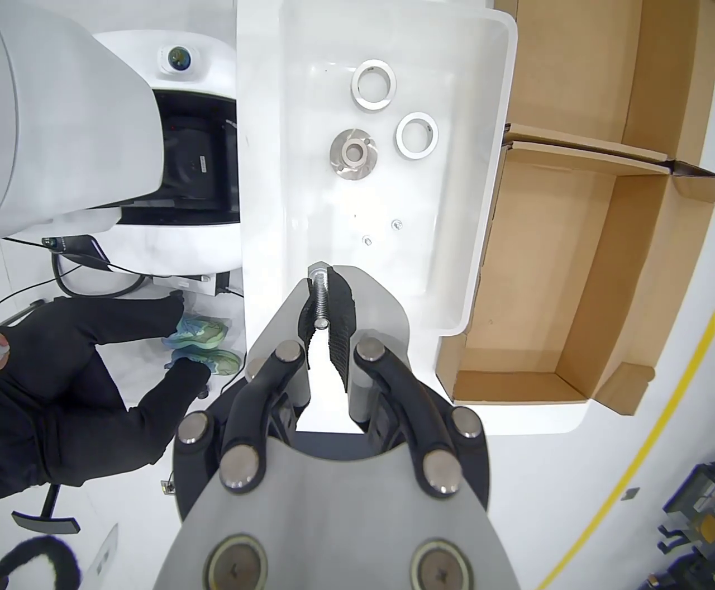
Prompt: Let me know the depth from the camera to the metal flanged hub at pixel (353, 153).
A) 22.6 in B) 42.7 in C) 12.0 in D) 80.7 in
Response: C) 12.0 in

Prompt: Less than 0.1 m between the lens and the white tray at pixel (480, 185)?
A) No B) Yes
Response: A) No

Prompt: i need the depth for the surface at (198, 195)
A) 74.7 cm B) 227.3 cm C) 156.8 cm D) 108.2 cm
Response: A) 74.7 cm

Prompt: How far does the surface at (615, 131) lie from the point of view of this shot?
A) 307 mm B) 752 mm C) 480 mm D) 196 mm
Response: A) 307 mm

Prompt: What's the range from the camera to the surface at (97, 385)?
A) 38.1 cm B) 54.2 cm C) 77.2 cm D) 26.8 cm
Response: C) 77.2 cm

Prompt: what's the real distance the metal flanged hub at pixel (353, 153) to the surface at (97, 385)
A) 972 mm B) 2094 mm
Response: A) 972 mm

